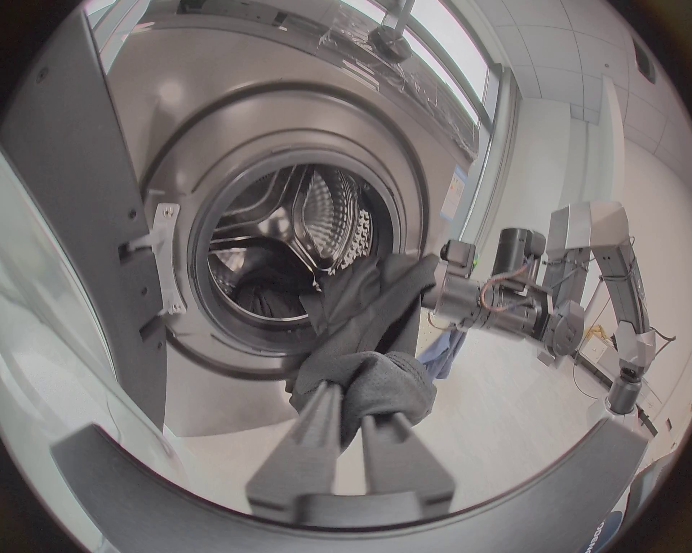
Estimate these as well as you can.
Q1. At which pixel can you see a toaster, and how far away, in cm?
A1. I can't tell, because I don't see any toaster.

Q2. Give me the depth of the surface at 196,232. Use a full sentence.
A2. Measured from the camera, the surface at 196,232 is 16.0 cm away.

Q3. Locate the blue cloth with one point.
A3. 441,353

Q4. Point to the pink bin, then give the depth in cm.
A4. The camera can't see the pink bin from here.

